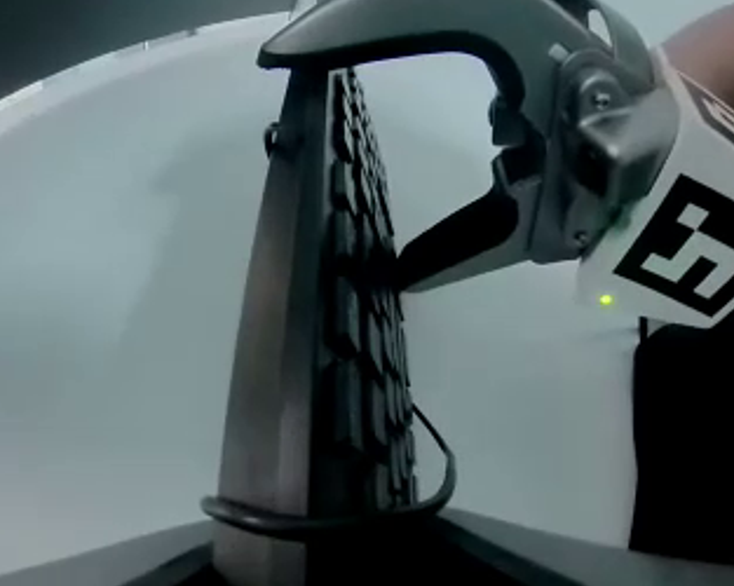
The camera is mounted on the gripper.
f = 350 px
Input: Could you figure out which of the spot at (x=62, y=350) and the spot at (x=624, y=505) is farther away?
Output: the spot at (x=624, y=505)
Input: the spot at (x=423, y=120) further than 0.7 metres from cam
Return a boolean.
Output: false
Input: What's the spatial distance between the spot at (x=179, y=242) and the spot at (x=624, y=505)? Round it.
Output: about 0.32 metres
